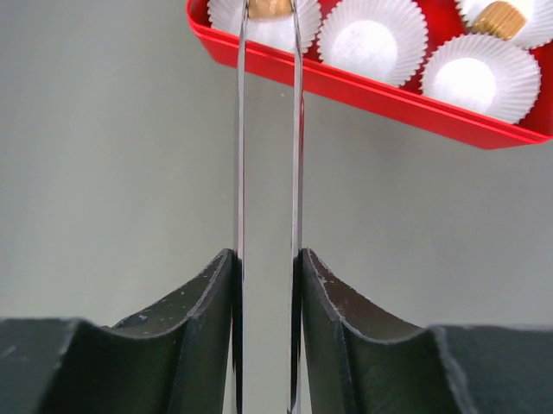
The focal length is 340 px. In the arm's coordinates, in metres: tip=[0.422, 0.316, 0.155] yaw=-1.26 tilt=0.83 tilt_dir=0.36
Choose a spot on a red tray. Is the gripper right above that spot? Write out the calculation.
Red tray: at (402, 103)
Spot straight below the gripper: (278, 227)
Offset right in the image: about 0.084 m
Offset up in the image: about 0.088 m
Image right, in the arm's axes = (cos(yaw), sin(yaw)) = (cos(-1.26), sin(-1.26)) = (0.306, -0.952)
Image up, in the arm's axes = (-sin(yaw), cos(yaw)) = (0.952, 0.306)
Move = offset right * image right + offset up * image up = 0.084 * (0.306, -0.952) + 0.088 * (0.952, 0.306) = (0.109, -0.053) m
Goal = tip + move = (0.422, 0.316) + (0.109, -0.053) = (0.531, 0.263) m
Distance to move = sqrt(0.109^2 + (-0.053)^2) = 0.121 m
Lined up (within 0.02 m)? 0.121 >= 0.02, so no
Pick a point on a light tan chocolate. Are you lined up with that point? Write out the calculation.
Light tan chocolate: at (499, 21)
Spot straight below the gripper: (278, 227)
Offset right in the image: about 0.154 m
Offset up in the image: about 0.149 m
Image right, in the arm's axes = (cos(yaw), sin(yaw)) = (cos(-1.26), sin(-1.26)) = (0.306, -0.952)
Image up, in the arm's axes = (-sin(yaw), cos(yaw)) = (0.952, 0.306)
Move = offset right * image right + offset up * image up = 0.154 * (0.306, -0.952) + 0.149 * (0.952, 0.306) = (0.189, -0.101) m
Goal = tip + move = (0.422, 0.316) + (0.189, -0.101) = (0.611, 0.215) m
Distance to move = sqrt(0.189^2 + (-0.101)^2) = 0.214 m
Lined up (within 0.02 m)? 0.214 >= 0.02, so no
